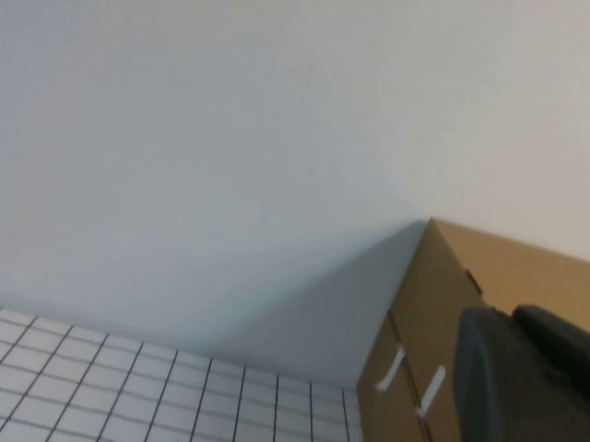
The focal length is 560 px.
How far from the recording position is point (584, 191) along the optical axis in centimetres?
64.1

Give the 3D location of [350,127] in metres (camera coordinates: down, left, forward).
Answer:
(-0.112, -0.068, 0.617)

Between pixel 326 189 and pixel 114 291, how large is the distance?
307 mm

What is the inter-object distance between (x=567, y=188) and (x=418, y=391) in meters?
0.29

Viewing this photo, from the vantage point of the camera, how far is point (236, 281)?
712mm

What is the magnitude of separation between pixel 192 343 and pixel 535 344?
69.5 cm

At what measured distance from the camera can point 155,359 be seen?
747mm

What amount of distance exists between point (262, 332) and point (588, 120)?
462mm

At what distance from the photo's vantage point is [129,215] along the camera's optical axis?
0.68 meters

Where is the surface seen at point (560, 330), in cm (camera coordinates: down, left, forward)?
(1.8, -4.9, 10.2)

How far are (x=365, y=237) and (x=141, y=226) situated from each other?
0.894 feet

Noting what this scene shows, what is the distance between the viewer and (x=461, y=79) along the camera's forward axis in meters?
0.59

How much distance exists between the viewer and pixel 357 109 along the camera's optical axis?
0.61 m

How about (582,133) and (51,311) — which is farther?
(51,311)

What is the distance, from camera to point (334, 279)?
70.4 centimetres

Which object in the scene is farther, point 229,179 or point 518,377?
point 229,179

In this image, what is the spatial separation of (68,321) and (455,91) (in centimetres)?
56.3

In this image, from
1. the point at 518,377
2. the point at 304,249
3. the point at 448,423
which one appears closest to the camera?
the point at 518,377

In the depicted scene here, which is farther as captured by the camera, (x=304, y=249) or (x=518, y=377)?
(x=304, y=249)

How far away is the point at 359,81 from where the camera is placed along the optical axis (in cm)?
59.5

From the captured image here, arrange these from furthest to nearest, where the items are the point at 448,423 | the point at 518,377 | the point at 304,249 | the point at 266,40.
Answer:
the point at 304,249 → the point at 266,40 → the point at 448,423 → the point at 518,377

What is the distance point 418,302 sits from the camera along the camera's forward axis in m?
0.63

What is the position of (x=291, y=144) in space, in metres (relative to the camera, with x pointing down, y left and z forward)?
(-0.095, -0.003, 0.628)
